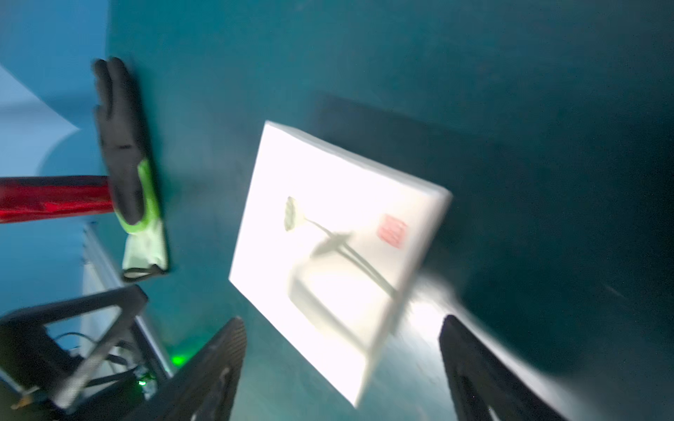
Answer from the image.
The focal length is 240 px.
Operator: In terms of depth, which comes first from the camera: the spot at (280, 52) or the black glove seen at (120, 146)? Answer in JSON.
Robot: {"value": "spot at (280, 52)"}
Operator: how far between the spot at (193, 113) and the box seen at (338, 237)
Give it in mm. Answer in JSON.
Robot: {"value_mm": 196}
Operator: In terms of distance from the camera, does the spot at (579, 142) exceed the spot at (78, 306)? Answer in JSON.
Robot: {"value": false}
